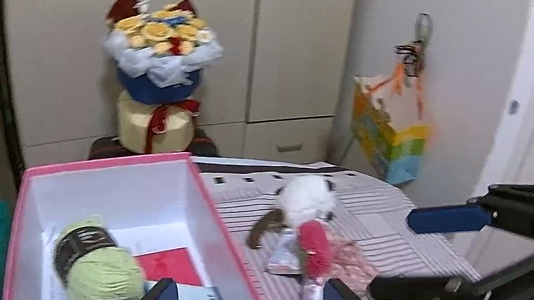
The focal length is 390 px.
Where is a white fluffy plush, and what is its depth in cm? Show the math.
Location: (307, 197)
Edges: (280, 208), (330, 190)
Apparent size = √((330 − 280)² + (208 − 190)²) = 53 px
Physical size ≈ 7.4 cm
Distance from the camera = focal length × physical size ÷ apparent size = 390 × 7.4 ÷ 53 = 54.5 cm
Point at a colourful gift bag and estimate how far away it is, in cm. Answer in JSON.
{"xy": [391, 127], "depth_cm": 88.9}
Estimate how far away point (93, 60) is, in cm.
94.6
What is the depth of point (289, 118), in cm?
130.1
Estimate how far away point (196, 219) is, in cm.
46.7
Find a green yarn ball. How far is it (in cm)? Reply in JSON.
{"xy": [108, 274], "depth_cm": 34.9}
